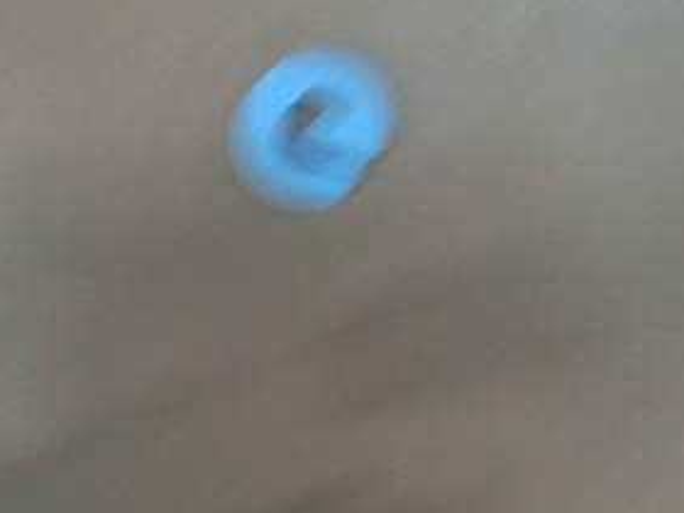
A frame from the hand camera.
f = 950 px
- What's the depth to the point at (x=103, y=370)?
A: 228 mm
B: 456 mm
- A: 228 mm
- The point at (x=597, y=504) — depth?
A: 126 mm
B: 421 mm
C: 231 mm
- C: 231 mm
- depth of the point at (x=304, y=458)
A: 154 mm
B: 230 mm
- B: 230 mm
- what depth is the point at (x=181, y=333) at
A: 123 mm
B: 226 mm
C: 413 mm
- B: 226 mm
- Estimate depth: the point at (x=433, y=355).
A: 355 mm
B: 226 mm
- B: 226 mm
